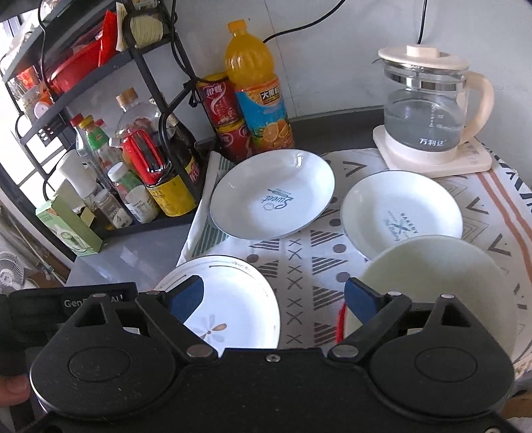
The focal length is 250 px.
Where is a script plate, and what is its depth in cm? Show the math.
Position in the image: (273, 203)
Edges: (210, 215), (334, 175)
Apparent size = √((334 - 210)² + (215 - 175)²) = 130 px
True size ≈ 20.1 cm
Distance = focal length · true size / apparent size = 250 · 20.1 / 130 = 38.7 cm
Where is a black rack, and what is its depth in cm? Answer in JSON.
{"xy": [146, 67], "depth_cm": 25.7}
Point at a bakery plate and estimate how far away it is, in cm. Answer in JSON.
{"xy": [399, 213], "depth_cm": 33.0}
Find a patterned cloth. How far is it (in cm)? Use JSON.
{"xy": [299, 266], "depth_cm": 32.0}
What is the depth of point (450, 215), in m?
0.279
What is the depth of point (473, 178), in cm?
33.1
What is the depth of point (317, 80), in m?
0.436
